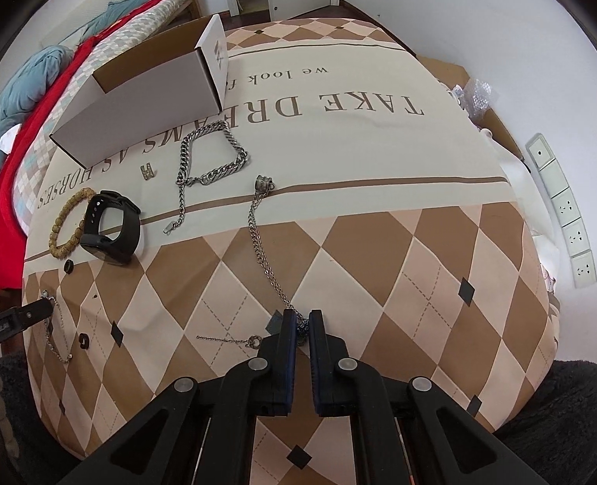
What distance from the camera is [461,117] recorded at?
0.181m

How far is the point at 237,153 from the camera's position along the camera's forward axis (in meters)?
0.168

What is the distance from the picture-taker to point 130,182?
0.552 feet

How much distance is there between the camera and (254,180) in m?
0.159

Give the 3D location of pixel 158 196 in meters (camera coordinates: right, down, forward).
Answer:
(-0.107, -0.036, 0.160)

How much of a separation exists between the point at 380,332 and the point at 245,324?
7.7 centimetres

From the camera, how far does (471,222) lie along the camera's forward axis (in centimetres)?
14.3

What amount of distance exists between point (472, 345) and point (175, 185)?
24.0 centimetres

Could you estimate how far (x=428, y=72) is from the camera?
210mm

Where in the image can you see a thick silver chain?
(210, 158)

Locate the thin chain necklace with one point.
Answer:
[261,248]

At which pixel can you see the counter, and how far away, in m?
(420,263), 0.135 m

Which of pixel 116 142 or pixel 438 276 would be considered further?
pixel 116 142

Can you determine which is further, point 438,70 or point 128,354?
point 438,70

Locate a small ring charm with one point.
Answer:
(264, 184)

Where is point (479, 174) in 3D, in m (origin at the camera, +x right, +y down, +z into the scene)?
(0.155, -0.061, 0.157)

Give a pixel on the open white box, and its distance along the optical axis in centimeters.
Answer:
[148,104], 14.9 centimeters

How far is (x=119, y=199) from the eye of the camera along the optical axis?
13.7 cm

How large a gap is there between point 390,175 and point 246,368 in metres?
0.149

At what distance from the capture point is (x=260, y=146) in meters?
0.169

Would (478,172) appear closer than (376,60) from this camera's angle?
Yes

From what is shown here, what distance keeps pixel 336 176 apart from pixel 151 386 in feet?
0.622
